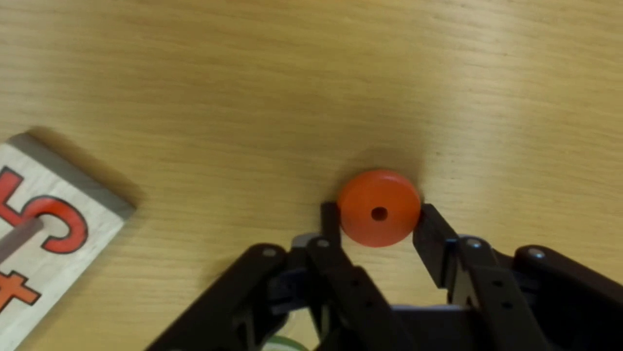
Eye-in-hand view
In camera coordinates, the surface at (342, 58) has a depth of 14.4 centimeters.
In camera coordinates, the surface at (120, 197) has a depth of 16.1 centimeters.
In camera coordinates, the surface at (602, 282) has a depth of 10.4 centimeters.
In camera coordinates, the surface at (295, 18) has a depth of 13.7 centimeters.
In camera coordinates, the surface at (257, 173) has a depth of 16.1 centimeters.
